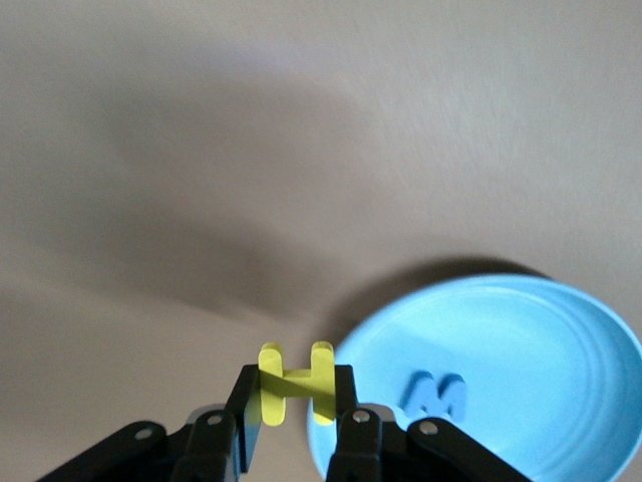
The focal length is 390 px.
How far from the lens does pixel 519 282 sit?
0.197 metres

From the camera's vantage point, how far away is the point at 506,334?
0.739ft

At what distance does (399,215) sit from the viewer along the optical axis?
0.208 metres

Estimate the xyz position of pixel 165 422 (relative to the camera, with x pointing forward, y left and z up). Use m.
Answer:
(0.254, 0.104, -0.118)

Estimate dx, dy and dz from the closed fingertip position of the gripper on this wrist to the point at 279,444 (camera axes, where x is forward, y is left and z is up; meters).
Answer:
(0.097, 0.019, -0.076)

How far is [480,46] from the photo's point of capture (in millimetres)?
181

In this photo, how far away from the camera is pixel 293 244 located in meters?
0.213

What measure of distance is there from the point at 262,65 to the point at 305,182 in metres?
0.059

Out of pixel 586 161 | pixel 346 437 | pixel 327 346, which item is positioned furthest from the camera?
pixel 586 161

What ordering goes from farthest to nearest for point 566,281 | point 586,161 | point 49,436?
point 49,436 → point 566,281 → point 586,161

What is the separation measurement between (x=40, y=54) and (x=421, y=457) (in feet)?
0.758

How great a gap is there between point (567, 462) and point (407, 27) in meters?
0.282

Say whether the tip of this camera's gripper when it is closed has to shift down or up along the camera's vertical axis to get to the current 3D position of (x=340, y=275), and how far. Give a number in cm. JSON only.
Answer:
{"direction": "up", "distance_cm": 4.1}

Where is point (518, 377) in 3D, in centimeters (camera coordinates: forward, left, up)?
(23.5, -11.9, -8.2)

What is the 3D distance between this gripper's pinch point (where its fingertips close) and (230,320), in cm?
8.0

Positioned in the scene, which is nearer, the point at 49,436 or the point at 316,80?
the point at 316,80

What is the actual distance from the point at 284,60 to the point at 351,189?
2.76 inches

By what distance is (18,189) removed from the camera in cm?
20.3

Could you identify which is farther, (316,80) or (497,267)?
(497,267)

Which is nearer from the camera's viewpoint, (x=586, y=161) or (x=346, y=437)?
(x=346, y=437)

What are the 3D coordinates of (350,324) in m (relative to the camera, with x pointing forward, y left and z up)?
(0.229, -0.016, -0.048)

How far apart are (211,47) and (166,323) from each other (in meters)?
0.154

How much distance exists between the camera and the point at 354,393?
133 millimetres

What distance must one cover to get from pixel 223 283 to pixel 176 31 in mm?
129

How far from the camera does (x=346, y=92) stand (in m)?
0.188

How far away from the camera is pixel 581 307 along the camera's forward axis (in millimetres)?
208

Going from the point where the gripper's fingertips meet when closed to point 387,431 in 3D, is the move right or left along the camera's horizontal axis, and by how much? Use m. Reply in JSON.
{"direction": "right", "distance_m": 0.030}
